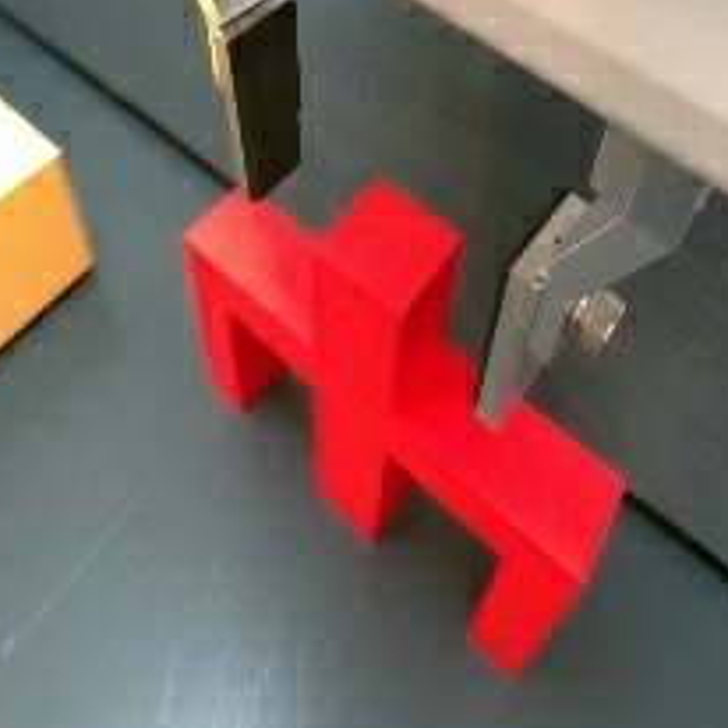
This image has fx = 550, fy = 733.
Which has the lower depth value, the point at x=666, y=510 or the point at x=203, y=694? the point at x=203, y=694
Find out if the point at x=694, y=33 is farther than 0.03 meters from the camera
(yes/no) yes
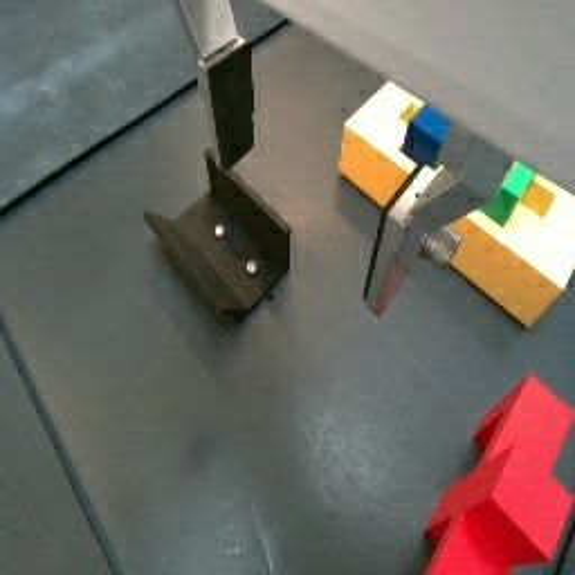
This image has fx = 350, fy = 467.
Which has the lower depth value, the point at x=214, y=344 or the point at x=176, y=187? the point at x=214, y=344
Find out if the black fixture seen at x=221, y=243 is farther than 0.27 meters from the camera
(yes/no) yes
